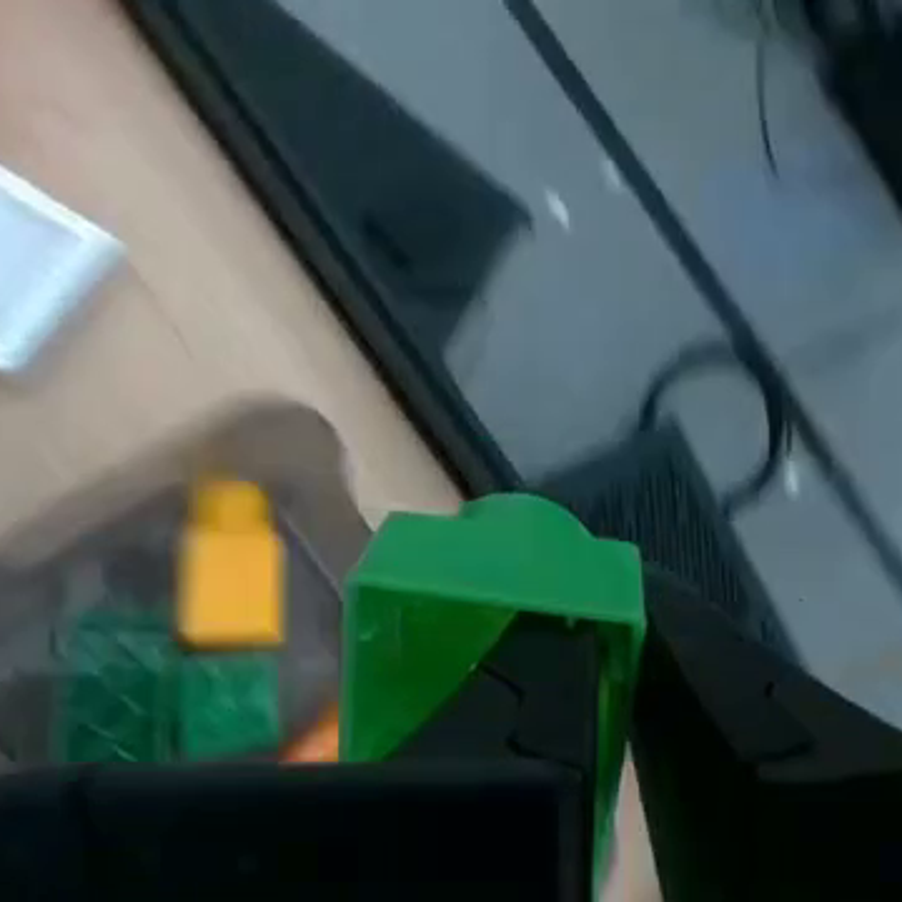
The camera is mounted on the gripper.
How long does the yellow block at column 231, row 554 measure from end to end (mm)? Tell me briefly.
I'd put the yellow block at column 231, row 554 at 59 millimetres.
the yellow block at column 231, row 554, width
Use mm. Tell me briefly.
33 millimetres or so.
